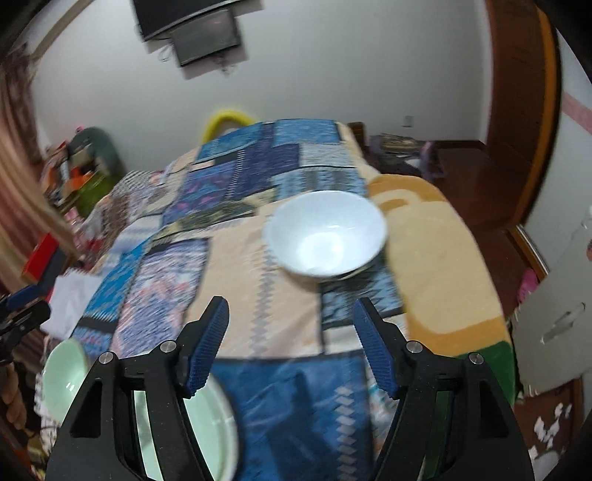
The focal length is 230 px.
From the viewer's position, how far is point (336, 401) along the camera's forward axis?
17.1cm

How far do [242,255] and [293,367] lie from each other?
0.17m

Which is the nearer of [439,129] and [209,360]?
[209,360]

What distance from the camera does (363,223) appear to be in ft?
0.92

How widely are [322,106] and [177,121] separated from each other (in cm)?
96.3

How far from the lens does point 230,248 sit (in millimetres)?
329

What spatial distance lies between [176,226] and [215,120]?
1.14 meters

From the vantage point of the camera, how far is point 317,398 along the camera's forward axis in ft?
0.58

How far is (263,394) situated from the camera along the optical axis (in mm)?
186

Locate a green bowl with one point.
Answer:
[62,374]

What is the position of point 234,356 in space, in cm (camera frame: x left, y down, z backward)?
(5.7, 11.3, -21.2)

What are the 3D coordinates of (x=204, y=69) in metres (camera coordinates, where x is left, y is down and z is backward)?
(0.520, -1.071, -1.009)

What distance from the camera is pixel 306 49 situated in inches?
38.48

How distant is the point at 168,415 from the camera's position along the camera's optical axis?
0.04m

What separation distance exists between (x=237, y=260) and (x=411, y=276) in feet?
0.74

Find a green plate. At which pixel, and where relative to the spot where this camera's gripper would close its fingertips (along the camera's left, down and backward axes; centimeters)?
[199, 425], offset (8.8, 13.7, -2.9)

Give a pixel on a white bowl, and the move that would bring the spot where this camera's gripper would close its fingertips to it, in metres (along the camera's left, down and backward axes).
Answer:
(326, 232), offset (-0.049, -0.055, -0.183)

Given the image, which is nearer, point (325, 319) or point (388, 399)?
point (388, 399)

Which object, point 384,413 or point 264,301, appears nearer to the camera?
point 384,413

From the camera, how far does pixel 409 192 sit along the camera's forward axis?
288mm
